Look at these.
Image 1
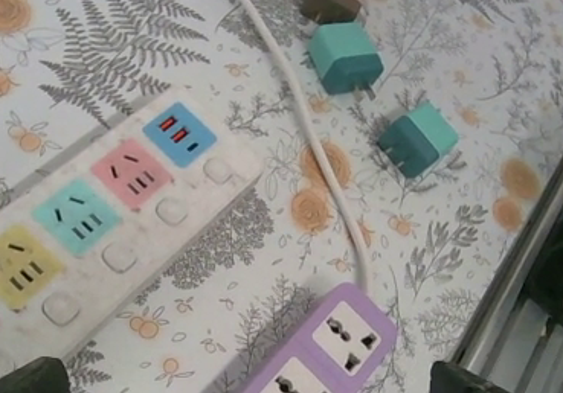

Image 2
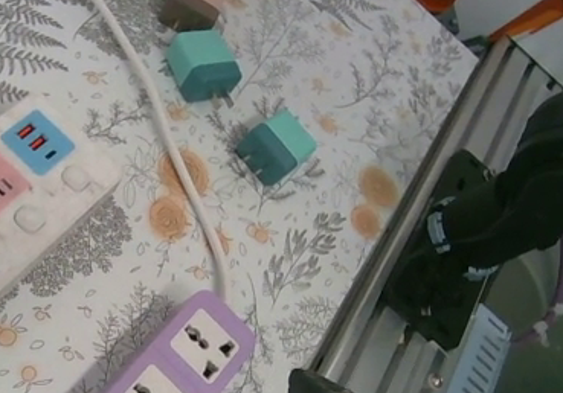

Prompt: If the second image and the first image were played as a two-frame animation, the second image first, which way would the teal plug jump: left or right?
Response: right

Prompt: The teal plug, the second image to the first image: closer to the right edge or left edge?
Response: right edge

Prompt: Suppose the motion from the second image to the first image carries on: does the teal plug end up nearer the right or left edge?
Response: right

